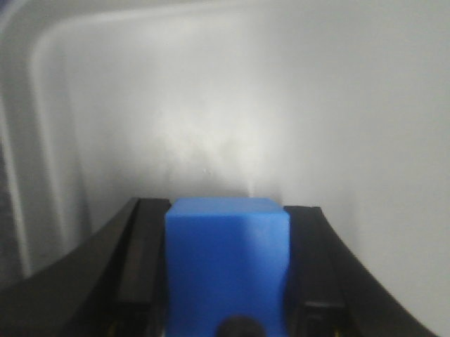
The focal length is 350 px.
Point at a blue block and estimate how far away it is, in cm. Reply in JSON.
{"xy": [227, 243], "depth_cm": 9.2}
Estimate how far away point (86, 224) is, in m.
0.153
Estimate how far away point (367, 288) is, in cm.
7.7
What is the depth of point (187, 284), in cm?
9.2
